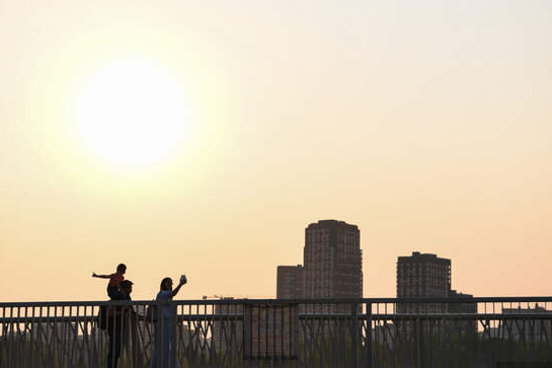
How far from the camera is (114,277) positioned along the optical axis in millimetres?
20252

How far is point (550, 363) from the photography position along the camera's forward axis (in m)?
16.7

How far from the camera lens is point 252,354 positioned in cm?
1754

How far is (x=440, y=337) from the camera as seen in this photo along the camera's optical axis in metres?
17.4

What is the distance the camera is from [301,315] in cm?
1868

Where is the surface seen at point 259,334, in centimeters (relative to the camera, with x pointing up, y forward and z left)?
(-248, 1759, 27)

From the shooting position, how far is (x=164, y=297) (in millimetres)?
19733

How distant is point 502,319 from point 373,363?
2502 mm

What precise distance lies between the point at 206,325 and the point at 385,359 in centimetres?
301

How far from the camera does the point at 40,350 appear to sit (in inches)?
707

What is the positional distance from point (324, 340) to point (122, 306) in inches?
135

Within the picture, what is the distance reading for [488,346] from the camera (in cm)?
1722

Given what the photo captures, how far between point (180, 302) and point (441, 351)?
4.28 meters

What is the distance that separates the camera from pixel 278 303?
17.4 metres

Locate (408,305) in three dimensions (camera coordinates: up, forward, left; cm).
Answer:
(-202, 1771, -221)

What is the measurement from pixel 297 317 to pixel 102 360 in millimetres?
3369

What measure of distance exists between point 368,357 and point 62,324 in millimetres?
5157

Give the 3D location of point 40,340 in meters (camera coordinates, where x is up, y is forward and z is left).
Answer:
(-2.63, 17.94, 3.98)
